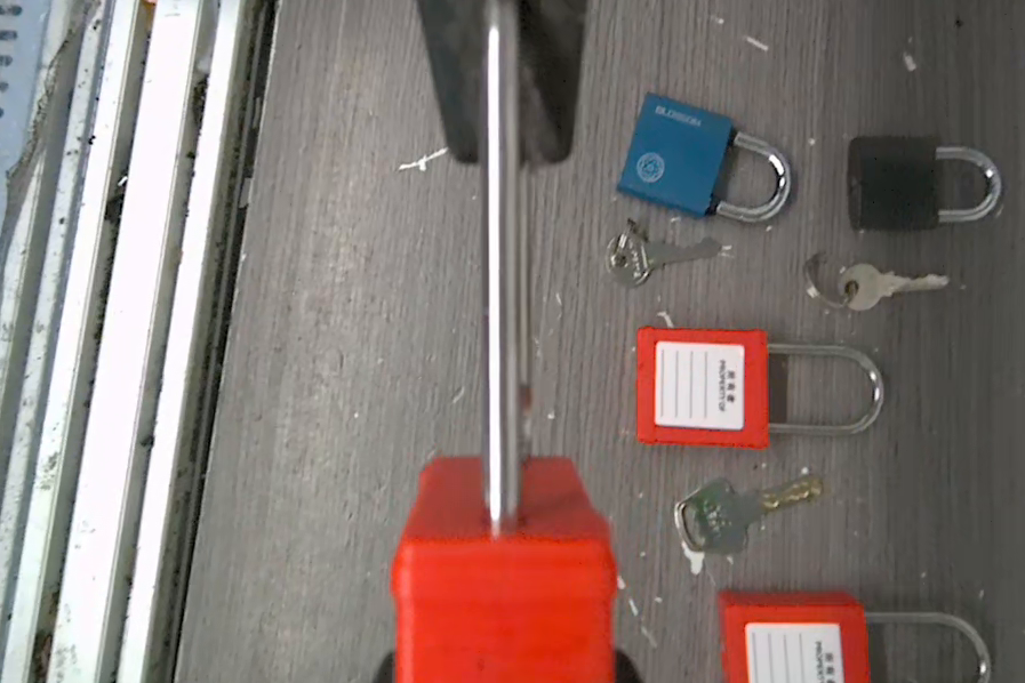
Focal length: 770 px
True or false: from the camera, it is false that the loose key @ (x=739, y=508) is right of the black padlock @ (x=911, y=183)? -> true
Reading the picture like a line of English text, which of the blue padlock @ (x=691, y=158) or the black padlock @ (x=911, y=183) would you reach first? -> the blue padlock
To retreat from the loose key @ (x=739, y=508), should a gripper at the image's centre head left or right in the picture? -> left
Were the photo printed and hung upside down on a wall, which of the loose key @ (x=739, y=508) or the black padlock @ (x=911, y=183) would be seen nearer the ceiling? -> the loose key
